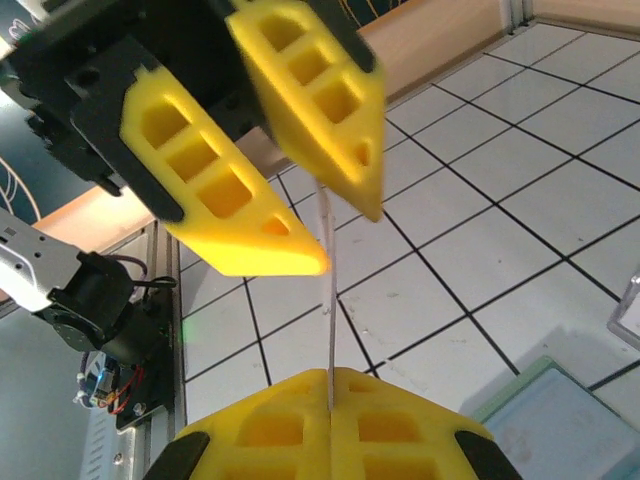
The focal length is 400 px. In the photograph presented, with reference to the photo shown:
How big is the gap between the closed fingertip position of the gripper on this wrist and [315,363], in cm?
30.8

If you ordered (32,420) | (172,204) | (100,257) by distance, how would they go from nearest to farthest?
(172,204), (100,257), (32,420)

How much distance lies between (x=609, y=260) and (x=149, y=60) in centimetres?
37.9

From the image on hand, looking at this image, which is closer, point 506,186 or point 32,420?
point 506,186

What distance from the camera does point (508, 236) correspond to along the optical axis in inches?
15.50

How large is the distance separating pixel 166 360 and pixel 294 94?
445 millimetres

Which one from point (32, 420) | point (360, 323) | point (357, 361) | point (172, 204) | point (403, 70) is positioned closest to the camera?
point (172, 204)

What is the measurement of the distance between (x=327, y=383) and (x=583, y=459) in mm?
257

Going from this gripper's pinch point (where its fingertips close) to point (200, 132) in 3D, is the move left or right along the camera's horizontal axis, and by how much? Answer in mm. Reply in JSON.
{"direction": "left", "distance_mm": 32}

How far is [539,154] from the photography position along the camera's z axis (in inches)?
17.75

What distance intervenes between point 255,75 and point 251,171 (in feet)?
0.106

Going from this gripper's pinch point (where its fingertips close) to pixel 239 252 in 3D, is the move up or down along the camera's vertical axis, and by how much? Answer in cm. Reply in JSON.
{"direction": "up", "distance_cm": 3.2}

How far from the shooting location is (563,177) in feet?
1.358

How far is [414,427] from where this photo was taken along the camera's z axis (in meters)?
0.067

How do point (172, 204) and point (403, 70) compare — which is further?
point (403, 70)

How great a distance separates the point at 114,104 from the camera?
9.7cm

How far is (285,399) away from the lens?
7.4 cm

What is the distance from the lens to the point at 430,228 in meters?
0.445

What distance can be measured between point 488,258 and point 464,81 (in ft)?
1.192

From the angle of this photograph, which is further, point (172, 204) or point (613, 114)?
point (613, 114)

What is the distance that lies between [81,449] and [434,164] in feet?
1.786

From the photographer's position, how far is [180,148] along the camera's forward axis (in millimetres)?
97

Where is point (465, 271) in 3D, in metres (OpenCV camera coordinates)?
(0.144, 0.027, 0.388)

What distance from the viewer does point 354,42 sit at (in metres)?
0.103

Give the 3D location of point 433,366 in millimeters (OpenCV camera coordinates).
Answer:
(98, 105, 338)

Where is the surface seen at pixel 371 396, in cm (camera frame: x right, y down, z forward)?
(1.0, 2.9, 7.5)

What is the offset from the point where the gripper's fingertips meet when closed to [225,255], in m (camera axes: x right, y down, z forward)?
(-0.026, -0.031, 0.008)
